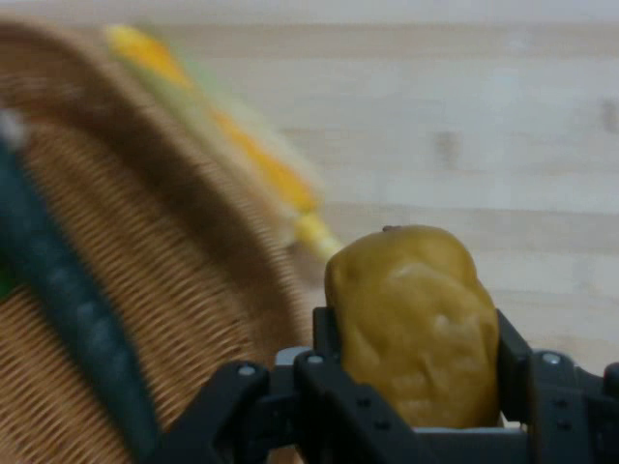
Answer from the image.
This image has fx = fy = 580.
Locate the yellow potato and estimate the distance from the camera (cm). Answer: (414, 325), 14.8 centimeters
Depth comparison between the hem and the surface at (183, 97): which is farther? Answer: no hem in view
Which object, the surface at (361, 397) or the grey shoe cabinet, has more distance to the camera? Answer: grey shoe cabinet not found
